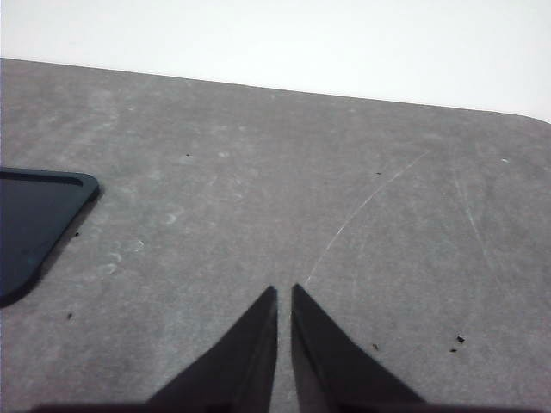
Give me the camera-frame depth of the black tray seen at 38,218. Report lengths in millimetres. Roughly 318 mm from the viewpoint.
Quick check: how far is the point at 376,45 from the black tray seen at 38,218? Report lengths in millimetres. They're about 574 mm apart.
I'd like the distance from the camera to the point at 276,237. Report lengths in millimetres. 345 mm or so.
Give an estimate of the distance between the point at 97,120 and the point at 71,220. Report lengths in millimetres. Straight line: 230 mm.
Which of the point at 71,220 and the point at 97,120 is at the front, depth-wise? Should be the point at 71,220.
